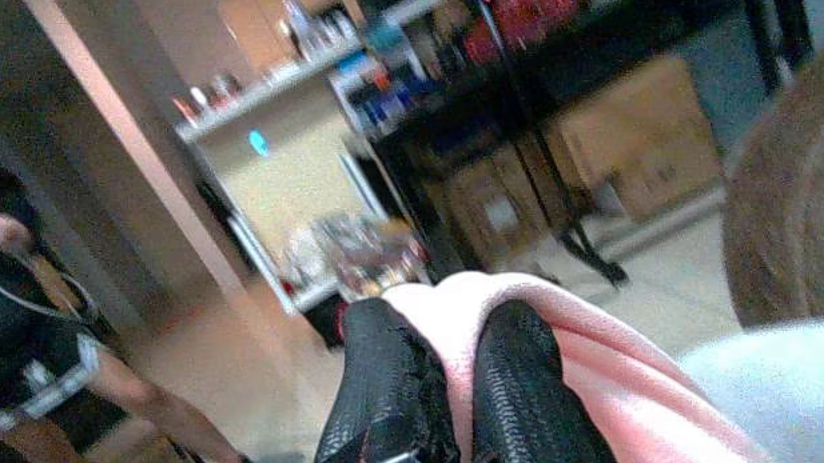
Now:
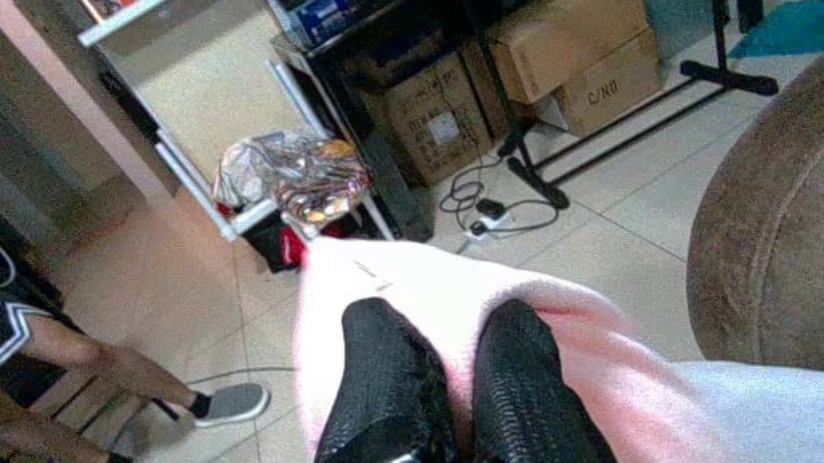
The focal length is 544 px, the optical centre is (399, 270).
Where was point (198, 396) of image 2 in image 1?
[243, 461]
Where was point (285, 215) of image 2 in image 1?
[343, 290]
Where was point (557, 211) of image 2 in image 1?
[614, 284]
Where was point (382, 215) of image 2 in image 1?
hidden
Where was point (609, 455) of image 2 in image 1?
on the gripper
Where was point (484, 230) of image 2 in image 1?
hidden
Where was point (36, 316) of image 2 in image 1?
[102, 356]
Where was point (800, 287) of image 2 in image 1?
out of view
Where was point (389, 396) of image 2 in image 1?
on the gripper
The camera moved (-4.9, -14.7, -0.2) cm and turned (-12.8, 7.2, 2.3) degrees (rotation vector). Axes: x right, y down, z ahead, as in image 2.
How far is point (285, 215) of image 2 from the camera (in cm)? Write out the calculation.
Same point in image 1: (343, 290)
Lens distortion: small
Corrected for the turn = (343, 290) rotated by (12.8, -7.2, -2.3) degrees = (269, 170)
Disparity in y = 170 - 215 = -45 px
Pixels from centre = 170 - 270 = -100 px
Depth = (focal length * move down - pixels from centre * move ahead) / disparity = (544 * (-14.7) - (-100) * (-0.2)) / (-45) = (-7996.8 - 20) / (-45) = -8016.8 / (-45) = 178.2 cm
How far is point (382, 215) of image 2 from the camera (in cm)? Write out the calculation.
Same point in image 1: hidden, so can't triangulate
Estimated depth ≈ 178.1 cm
